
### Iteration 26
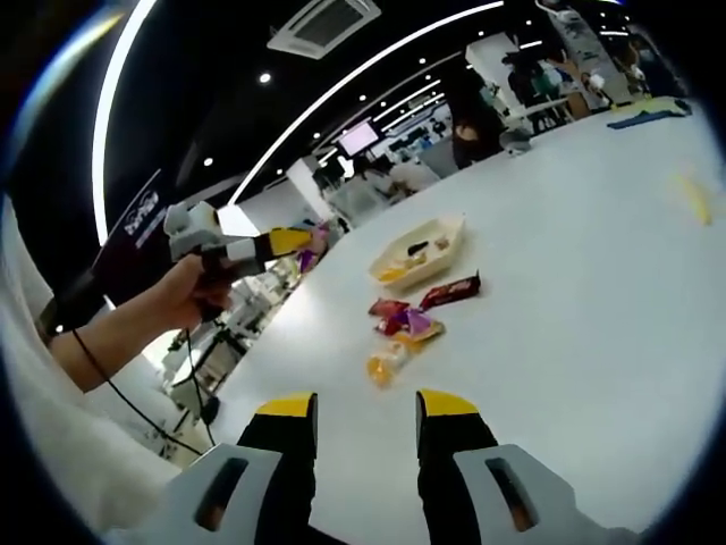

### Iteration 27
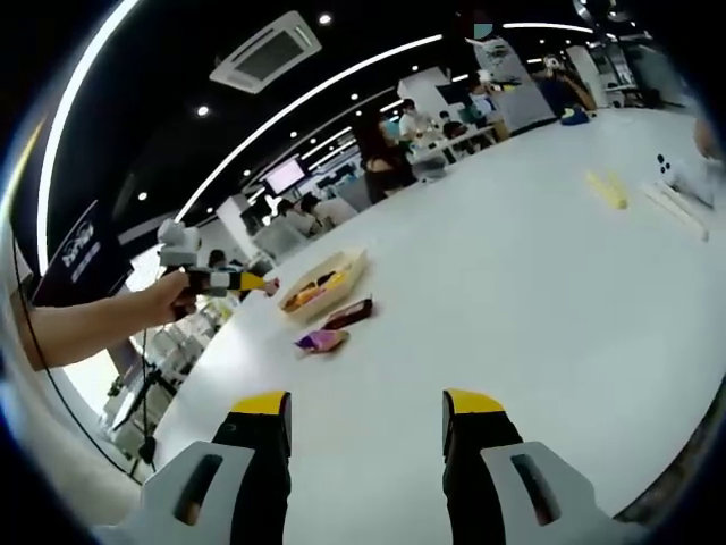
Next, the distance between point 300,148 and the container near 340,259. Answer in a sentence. They're about 5.317 meters apart.
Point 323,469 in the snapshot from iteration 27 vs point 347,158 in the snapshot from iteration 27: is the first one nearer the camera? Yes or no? yes
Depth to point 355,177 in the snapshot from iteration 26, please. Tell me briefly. About 1.940 meters from the camera.
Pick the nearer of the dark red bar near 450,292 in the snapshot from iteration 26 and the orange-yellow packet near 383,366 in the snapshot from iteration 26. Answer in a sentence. That would be the orange-yellow packet.
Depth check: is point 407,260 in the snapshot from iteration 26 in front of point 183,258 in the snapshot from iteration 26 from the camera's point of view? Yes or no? no
